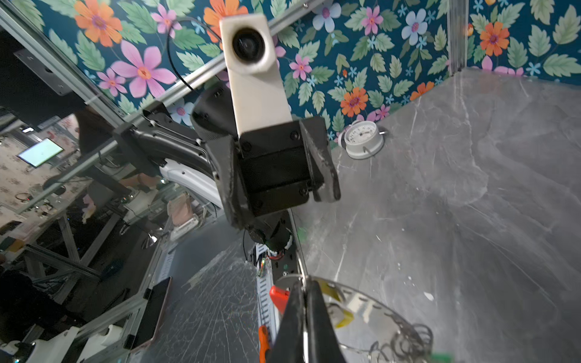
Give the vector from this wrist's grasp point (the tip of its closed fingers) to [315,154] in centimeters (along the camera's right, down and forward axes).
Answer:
(0.9, -6.3, 3.8)

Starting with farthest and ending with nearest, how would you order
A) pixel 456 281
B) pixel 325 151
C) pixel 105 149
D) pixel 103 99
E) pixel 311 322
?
1. pixel 105 149
2. pixel 103 99
3. pixel 456 281
4. pixel 325 151
5. pixel 311 322

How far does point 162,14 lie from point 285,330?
0.690m

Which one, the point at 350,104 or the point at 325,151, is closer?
the point at 325,151

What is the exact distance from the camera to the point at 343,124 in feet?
2.516

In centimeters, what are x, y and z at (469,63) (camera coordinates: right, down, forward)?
(56.7, -36.1, 70.1)

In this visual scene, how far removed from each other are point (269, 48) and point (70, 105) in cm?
81.6

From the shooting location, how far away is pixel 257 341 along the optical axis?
0.397 meters

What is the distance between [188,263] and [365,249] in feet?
1.836

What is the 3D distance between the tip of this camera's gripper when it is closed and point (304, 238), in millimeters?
438

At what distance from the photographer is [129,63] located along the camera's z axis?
528mm

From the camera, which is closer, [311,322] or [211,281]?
[311,322]

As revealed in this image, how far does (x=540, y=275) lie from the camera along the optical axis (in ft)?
0.943

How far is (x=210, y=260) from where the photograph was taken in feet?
2.021

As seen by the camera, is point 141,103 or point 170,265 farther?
point 170,265

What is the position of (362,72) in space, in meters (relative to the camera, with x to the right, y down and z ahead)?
(0.197, -0.323, 0.688)

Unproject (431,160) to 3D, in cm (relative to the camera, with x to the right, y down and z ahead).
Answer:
(30.9, -3.4, 50.1)

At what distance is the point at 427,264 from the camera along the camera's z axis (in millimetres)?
359

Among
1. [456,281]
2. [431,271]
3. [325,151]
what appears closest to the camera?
[325,151]

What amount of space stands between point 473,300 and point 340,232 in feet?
0.819

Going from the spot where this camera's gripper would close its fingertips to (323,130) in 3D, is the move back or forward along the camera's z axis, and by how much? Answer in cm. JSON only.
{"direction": "forward", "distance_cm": 5.6}

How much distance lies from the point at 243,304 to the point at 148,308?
349 millimetres

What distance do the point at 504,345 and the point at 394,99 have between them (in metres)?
0.695

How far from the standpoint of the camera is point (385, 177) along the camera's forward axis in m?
0.532

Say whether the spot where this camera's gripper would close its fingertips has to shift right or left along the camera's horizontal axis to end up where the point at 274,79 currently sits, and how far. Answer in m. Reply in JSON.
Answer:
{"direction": "left", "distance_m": 0.024}

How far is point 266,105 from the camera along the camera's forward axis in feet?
0.555

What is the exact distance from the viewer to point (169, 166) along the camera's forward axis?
39.0 cm
